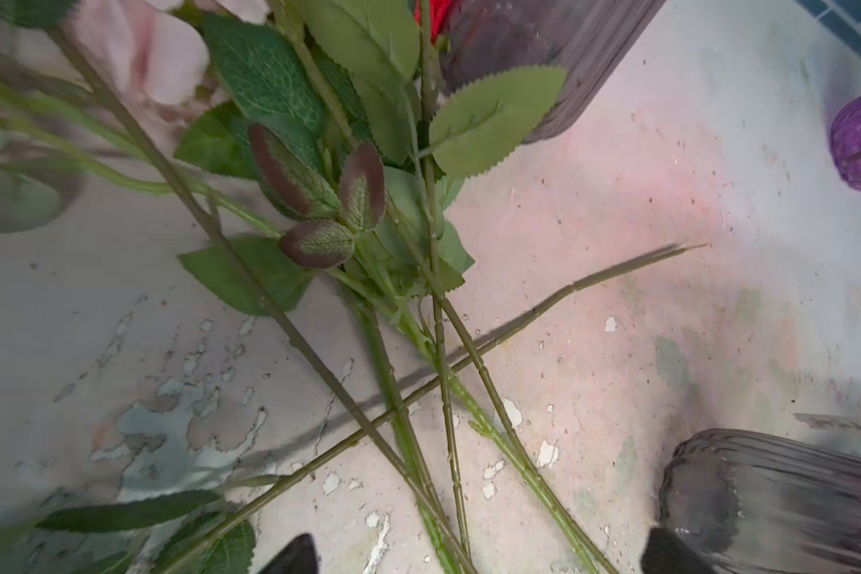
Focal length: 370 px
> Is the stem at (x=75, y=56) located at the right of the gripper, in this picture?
no
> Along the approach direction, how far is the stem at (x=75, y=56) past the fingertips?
About 9.7 centimetres along the axis.
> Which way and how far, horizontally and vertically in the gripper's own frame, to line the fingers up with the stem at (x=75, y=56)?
It's 13.8 centimetres left and 10.9 centimetres up in the gripper's frame.
